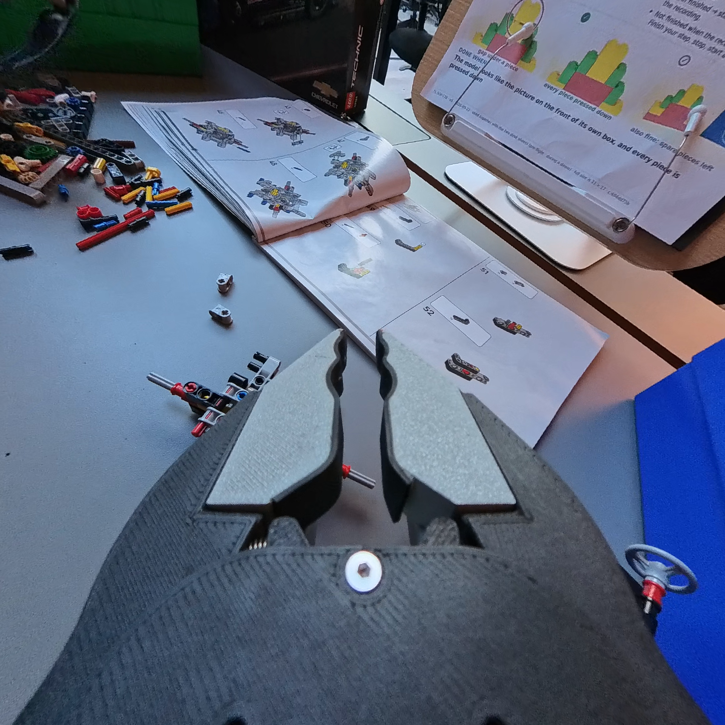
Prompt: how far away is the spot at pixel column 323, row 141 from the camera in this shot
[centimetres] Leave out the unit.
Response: 35.8

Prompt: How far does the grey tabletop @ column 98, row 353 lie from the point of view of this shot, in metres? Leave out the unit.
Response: 0.183

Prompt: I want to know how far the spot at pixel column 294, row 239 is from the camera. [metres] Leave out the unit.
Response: 0.269

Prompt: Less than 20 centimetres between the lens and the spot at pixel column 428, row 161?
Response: No

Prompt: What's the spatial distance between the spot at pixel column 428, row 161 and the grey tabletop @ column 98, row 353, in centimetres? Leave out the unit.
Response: 44.6

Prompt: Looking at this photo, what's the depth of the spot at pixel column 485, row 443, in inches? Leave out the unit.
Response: 3.1

